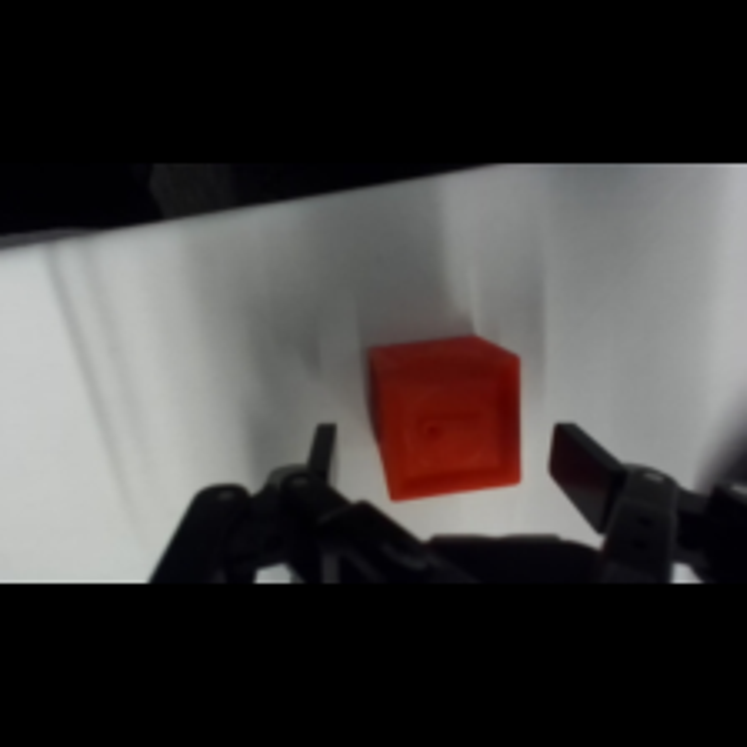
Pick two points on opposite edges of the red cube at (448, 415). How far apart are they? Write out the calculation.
Real span ≈ 5.7 cm
Endpoints: (375, 424), (517, 408)
Span in the image = √((517 - 375)² + (424 - 408)²) = 143 px
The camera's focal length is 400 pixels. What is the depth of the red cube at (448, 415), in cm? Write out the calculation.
Distance from the camera = focal length · real span / span in the image = 400 · 5.7 / 143 = 15.9 cm
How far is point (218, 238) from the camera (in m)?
0.18
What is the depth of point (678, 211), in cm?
19.1
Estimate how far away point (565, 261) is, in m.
0.19
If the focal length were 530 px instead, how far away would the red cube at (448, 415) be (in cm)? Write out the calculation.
Distance from the camera = focal length · real span / span in the image = 530 · 5.7 / 143 = 21.1 cm
